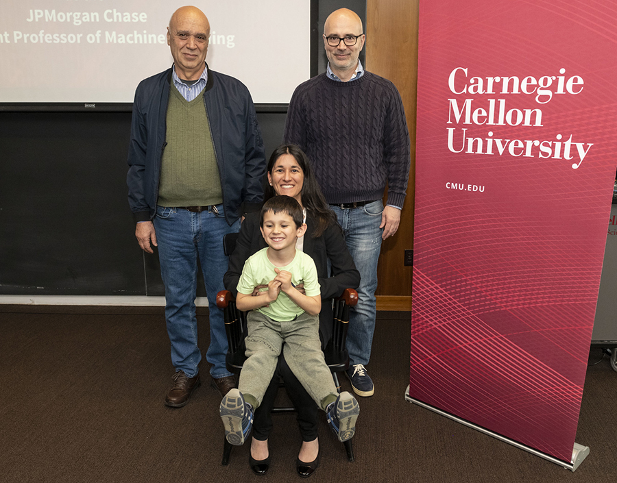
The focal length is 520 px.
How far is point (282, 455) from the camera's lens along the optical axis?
225cm

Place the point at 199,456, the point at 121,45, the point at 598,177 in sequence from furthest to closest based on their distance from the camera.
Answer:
the point at 121,45 → the point at 199,456 → the point at 598,177

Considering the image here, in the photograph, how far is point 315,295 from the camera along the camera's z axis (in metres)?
2.08

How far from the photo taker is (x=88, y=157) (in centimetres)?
368

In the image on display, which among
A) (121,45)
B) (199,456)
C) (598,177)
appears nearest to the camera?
(598,177)

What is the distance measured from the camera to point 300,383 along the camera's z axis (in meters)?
2.03

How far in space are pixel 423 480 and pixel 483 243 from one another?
101cm

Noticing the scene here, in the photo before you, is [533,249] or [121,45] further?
[121,45]

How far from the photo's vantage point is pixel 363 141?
2.45 meters

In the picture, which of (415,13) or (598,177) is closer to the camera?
(598,177)

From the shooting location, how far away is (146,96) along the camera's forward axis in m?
2.43

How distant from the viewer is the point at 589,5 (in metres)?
1.76

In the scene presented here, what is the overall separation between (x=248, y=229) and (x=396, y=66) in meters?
1.80

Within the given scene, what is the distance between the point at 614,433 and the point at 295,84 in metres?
2.62

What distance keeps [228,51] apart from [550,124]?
2.15 metres

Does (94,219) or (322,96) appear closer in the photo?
(322,96)

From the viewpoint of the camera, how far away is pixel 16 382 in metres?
2.86

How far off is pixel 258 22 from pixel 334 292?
6.61ft

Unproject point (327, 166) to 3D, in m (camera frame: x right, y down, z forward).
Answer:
(0.09, -0.36, 2.49)

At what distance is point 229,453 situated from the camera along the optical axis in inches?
85.6

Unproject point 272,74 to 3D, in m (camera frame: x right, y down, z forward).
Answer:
(-0.23, -1.09, 3.37)

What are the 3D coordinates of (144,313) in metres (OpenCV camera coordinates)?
(-1.21, 0.53, 3.81)

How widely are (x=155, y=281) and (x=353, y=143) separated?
83.8 inches
